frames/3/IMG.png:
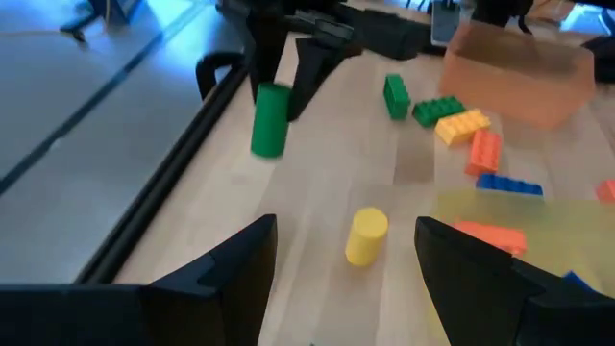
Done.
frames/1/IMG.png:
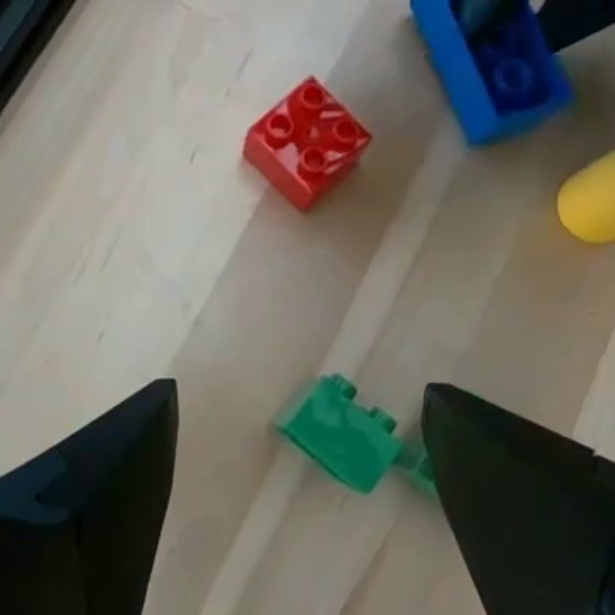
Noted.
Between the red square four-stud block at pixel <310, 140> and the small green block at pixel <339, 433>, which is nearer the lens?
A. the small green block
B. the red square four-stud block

A. the small green block

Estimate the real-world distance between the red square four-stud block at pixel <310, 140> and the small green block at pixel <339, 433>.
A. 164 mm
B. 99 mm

B. 99 mm

